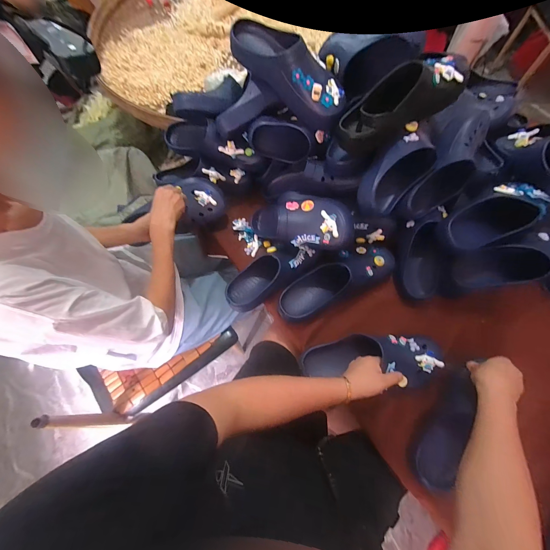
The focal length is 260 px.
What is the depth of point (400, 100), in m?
0.470
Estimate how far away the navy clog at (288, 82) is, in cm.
56.6
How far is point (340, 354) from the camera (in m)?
0.487
